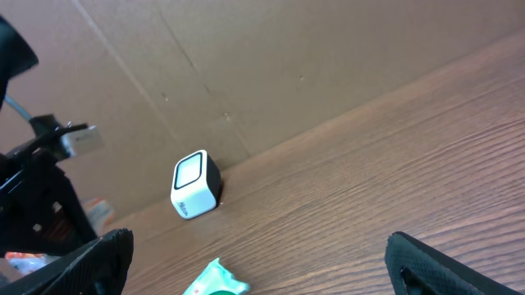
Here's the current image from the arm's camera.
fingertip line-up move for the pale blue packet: 5.4 centimeters left and 20.8 centimeters down
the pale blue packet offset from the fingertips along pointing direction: 14.8 centimeters
